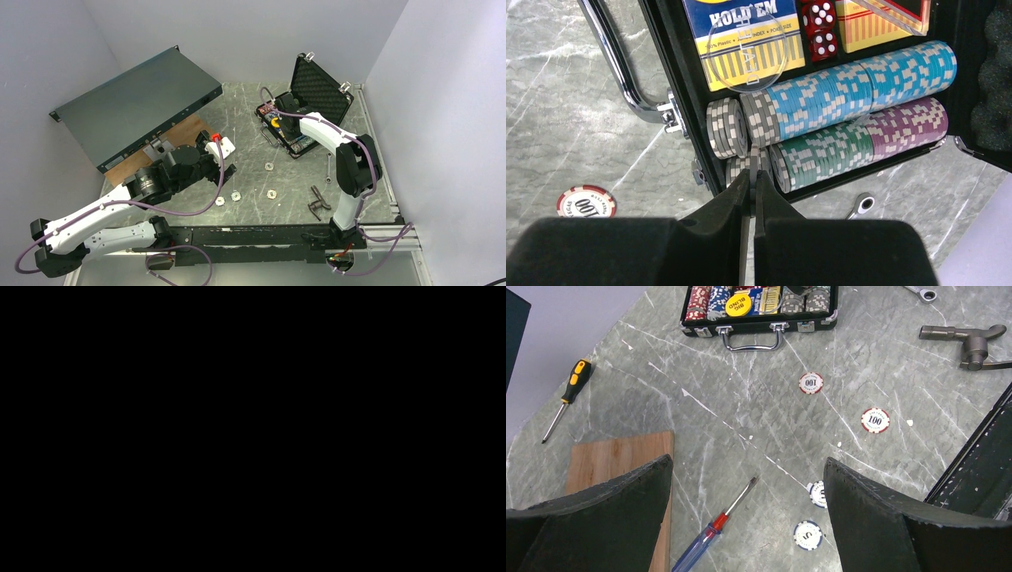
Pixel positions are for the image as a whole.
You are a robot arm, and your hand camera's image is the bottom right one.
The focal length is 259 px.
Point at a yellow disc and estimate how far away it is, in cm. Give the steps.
Position in the image: (738, 304)
Edge pixels: (725, 307), (751, 303)
Size in the image = √((751 − 725)² + (307 − 303)²) = 26 px
Physical size ≈ 4.8 cm
Depth = focal length × physical size / size in the image = 259 × 4.8 / 26 = 47.8 cm
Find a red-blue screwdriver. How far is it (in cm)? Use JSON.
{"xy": [715, 530], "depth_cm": 38.5}
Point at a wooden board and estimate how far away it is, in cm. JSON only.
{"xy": [619, 458], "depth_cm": 47.3}
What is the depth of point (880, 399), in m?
0.400
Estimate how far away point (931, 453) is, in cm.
36.0
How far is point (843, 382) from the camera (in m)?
0.422
